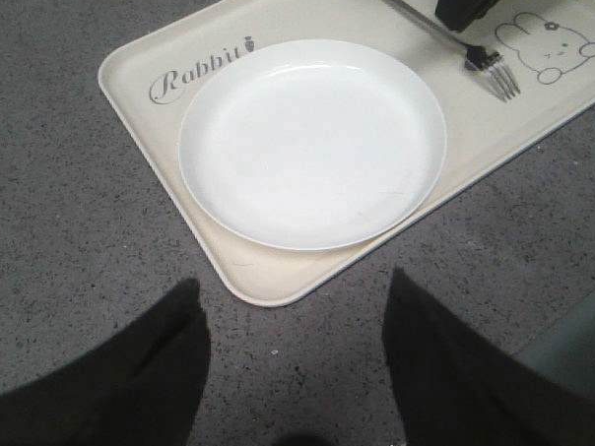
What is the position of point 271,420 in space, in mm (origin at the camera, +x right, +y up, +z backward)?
(-14, -105, -263)

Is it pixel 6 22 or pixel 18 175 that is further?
pixel 6 22

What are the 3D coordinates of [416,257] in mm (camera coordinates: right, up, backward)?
(74, -22, -304)

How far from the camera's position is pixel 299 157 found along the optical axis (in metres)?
0.343

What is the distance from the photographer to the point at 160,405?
0.287ft

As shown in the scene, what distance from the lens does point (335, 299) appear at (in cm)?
29.4

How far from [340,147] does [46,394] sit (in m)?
0.293

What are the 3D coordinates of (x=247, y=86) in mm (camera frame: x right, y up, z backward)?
(-39, 107, -374)

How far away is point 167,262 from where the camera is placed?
1.029 ft

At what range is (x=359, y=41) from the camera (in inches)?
15.80

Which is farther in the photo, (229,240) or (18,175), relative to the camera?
(18,175)

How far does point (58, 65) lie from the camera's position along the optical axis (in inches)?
16.32

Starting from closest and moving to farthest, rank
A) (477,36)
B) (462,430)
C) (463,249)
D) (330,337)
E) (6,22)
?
(462,430), (330,337), (463,249), (477,36), (6,22)

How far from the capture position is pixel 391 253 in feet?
1.006

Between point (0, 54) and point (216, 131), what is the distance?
9.02 inches

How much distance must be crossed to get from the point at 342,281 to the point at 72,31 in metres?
0.342

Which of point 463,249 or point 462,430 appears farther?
point 463,249

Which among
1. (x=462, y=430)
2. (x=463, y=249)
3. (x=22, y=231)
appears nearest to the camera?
(x=462, y=430)

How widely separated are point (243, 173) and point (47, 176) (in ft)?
0.476

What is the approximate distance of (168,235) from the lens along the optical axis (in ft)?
1.061

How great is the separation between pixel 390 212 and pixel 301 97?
0.399 feet

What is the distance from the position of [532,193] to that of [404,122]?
0.099 m

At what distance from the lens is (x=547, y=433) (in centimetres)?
6.3
